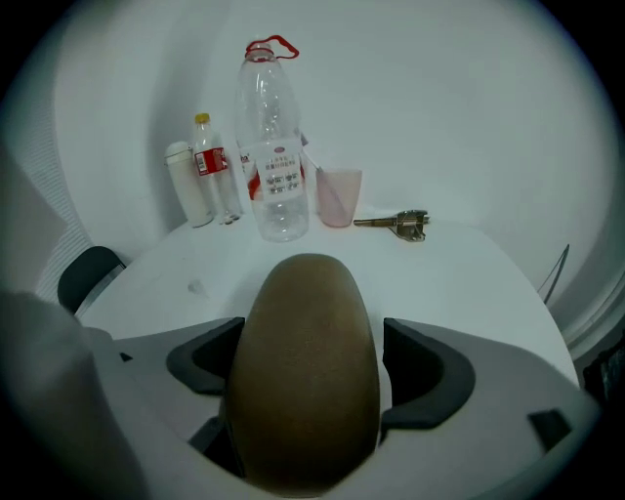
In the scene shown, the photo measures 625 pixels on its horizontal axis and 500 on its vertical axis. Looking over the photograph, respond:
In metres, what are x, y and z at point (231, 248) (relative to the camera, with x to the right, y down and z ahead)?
(-0.142, 0.003, 0.241)

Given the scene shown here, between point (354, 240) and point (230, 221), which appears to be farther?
point (230, 221)

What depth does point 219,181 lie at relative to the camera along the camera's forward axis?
0.26 m

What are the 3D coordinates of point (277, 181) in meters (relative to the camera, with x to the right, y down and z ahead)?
(-0.046, -0.087, 0.182)

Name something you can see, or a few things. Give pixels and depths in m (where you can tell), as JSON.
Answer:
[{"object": "white bottle", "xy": [184, 184], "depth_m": 0.260}, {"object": "case", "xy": [308, 361]}, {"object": "pink cup", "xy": [338, 197], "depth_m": 0.234}, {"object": "small red-labelled bottle", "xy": [208, 168], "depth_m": 0.235}, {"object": "tall clear bottle", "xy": [271, 146]}]

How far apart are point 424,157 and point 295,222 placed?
0.27 meters

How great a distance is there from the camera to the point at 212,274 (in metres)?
0.19

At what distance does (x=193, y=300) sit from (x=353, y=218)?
296mm

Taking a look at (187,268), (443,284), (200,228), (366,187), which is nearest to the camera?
(443,284)

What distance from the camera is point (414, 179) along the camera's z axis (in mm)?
240

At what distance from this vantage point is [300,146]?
17.9 centimetres

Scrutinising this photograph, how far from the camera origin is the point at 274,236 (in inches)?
9.35

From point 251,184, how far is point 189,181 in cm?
22.2

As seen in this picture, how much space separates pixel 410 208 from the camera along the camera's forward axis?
274mm

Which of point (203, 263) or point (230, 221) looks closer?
point (203, 263)

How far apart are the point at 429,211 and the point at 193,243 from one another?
512mm

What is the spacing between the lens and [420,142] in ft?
0.65

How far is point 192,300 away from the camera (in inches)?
6.16
